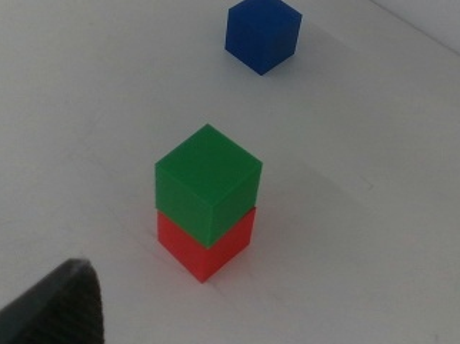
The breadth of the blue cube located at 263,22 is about 0.076 m.
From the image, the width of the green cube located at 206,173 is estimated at 0.067 m.
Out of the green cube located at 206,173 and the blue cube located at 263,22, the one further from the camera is the blue cube.
